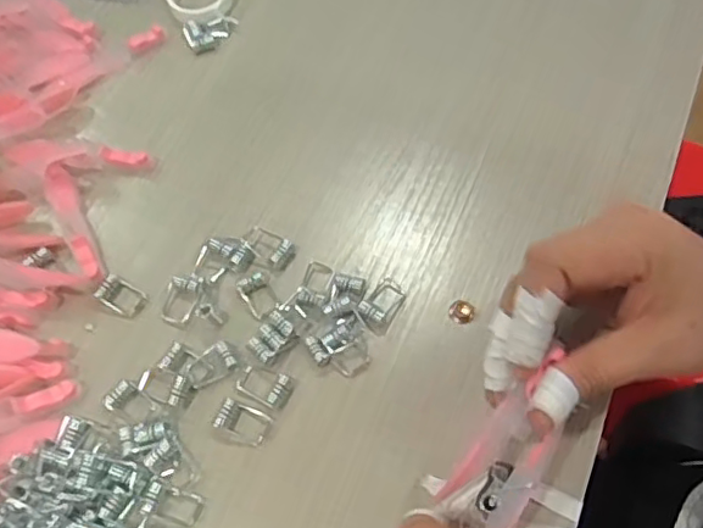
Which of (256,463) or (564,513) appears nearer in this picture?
(564,513)

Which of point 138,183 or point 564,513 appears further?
point 138,183

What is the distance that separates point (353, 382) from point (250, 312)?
0.061 metres

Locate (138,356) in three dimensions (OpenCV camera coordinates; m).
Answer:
(-0.095, 0.043, 0.318)

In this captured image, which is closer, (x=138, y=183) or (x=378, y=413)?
(x=378, y=413)

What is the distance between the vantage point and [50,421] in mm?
305

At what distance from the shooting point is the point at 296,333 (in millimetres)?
313

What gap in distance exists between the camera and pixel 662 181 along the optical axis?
340 mm

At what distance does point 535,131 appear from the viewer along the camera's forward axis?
1.173ft

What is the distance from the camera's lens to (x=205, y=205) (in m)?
0.358

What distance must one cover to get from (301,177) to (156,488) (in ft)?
0.563

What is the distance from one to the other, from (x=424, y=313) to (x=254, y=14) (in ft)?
0.732

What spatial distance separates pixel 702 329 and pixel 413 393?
0.122m

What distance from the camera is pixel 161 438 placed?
292 millimetres

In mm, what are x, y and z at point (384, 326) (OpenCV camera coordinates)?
(16, 29, 313)

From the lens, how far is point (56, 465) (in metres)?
0.289

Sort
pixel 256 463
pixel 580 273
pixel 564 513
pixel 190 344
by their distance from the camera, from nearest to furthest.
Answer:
pixel 580 273 < pixel 564 513 < pixel 256 463 < pixel 190 344

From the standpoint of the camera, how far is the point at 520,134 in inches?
14.10

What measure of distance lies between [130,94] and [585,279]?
28.3 centimetres

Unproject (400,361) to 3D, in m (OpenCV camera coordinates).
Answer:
(0.022, 0.044, 0.305)

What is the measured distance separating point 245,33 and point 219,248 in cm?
15.1

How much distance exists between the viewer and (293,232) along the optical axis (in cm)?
34.5

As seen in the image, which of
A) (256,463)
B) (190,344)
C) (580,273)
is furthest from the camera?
(190,344)
